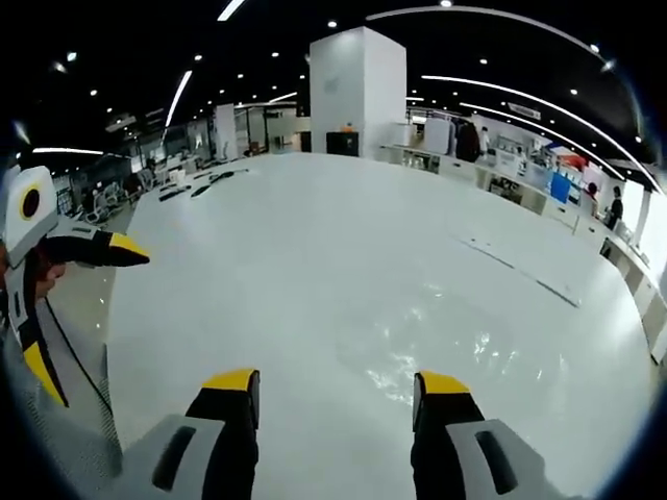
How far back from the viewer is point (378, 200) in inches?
21.14

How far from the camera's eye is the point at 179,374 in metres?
0.161

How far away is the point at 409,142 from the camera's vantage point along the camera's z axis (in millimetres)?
2057

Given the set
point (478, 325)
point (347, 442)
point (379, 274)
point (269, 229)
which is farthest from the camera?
point (269, 229)

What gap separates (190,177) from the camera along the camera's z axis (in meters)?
1.031

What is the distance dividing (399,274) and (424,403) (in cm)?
23.3

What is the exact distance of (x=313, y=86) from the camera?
7.372 ft

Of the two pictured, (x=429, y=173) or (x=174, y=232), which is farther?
(x=429, y=173)

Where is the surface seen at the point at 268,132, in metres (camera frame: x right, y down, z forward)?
(-1.837, -3.806, 5.104)

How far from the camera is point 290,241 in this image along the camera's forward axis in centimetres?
36.5

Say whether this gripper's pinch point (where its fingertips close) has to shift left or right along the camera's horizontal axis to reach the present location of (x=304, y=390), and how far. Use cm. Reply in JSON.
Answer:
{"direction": "left", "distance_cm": 3.6}

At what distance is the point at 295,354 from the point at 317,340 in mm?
27

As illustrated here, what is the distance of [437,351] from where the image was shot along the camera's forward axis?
0.192m

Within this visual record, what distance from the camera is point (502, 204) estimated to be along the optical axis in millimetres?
634

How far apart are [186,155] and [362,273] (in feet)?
19.026

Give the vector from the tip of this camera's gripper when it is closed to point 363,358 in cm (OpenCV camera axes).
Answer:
(1.5, 2.7, 6.3)

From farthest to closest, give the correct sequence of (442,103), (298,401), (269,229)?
(442,103) > (269,229) > (298,401)

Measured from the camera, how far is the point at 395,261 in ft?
1.036

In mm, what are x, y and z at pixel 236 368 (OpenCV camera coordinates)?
(-92, 93, 177)

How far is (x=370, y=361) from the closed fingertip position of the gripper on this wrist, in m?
0.071

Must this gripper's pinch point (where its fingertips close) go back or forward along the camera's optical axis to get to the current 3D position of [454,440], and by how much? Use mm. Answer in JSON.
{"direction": "back", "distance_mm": 82}

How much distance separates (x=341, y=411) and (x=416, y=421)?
0.094 metres

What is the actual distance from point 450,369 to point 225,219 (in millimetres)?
505

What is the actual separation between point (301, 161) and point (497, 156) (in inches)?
69.91

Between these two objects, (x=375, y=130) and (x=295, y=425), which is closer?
(x=295, y=425)

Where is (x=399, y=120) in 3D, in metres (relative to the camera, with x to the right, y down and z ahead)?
(0.858, -1.958, 2.325)

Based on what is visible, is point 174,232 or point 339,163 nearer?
point 174,232
